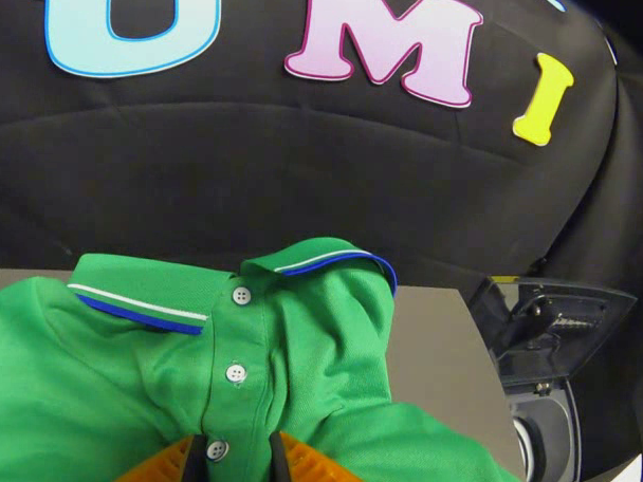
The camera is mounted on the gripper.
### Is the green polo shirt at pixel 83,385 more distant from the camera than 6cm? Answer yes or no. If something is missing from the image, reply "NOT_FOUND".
yes

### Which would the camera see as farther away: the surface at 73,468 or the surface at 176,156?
The surface at 176,156, it's more distant.

